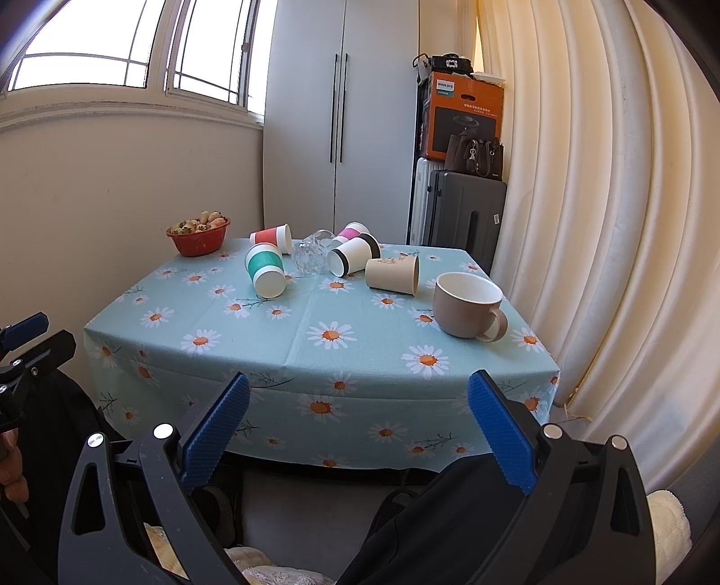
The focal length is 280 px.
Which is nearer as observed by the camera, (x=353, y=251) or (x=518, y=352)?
(x=518, y=352)

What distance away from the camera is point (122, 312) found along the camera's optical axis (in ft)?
1.26

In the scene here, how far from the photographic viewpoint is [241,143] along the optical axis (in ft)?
4.49

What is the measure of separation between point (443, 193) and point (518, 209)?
15.29 inches

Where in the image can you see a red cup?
(271, 237)

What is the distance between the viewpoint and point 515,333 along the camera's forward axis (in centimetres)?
39.0

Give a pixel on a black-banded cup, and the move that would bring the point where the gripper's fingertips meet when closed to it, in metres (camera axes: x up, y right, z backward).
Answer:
(353, 255), offset (0.121, -0.007, -0.404)

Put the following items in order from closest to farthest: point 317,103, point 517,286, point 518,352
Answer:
point 518,352, point 517,286, point 317,103

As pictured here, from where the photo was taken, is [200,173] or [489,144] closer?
[200,173]

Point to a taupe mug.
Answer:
(469,312)

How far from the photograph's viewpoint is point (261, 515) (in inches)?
17.79

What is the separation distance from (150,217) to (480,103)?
170.6cm

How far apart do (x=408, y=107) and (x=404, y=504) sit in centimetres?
195.3

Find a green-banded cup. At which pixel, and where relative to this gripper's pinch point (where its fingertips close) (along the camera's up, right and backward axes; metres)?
[266, 269], offset (0.086, -0.150, -0.307)

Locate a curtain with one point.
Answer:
(608, 203)

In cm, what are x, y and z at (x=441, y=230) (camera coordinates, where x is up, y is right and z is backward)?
(35.4, 43.6, -134.7)

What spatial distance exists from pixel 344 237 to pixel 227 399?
546 mm

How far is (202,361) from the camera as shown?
31.8 cm

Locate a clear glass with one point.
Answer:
(309, 258)

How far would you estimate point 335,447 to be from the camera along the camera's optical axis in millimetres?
387

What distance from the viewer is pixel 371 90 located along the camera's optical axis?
140.2 cm

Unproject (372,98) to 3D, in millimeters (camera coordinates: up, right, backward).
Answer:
(1288, 100, -1430)

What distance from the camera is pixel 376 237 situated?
6.188 feet
